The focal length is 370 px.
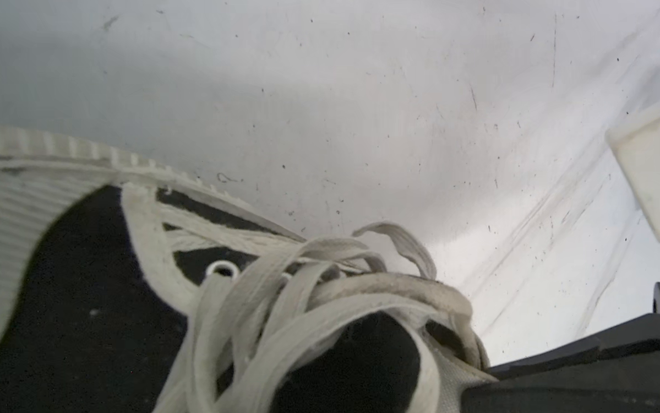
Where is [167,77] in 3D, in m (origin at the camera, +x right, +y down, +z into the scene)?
(-0.058, -0.045, 0.155)

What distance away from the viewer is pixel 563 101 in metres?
0.289

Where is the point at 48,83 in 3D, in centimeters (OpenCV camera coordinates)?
(-8.7, -3.6, 14.0)

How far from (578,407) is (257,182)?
146mm

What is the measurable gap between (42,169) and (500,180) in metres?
0.242

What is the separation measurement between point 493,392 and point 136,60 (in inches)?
6.80

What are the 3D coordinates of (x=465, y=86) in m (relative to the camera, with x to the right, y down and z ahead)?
(0.090, -0.073, 0.233)

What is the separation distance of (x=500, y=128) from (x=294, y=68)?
156mm

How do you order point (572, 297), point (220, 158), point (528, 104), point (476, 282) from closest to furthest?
point (220, 158) → point (476, 282) → point (528, 104) → point (572, 297)

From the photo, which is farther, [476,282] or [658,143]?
[476,282]

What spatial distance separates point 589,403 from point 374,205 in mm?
128

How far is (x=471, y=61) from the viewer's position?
9.21 inches

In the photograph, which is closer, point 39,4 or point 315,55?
point 39,4

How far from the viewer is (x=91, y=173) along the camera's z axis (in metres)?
0.142

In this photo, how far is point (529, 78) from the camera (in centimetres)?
26.6

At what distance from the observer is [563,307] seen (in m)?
0.300

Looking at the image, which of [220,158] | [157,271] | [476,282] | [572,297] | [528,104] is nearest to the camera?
[157,271]

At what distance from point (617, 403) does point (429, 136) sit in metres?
0.158

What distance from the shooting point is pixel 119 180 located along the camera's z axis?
144 millimetres

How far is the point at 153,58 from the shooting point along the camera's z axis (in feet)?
0.502

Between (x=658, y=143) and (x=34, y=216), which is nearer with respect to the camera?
(x=658, y=143)

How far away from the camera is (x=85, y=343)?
0.134 meters

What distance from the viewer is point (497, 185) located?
25.1cm
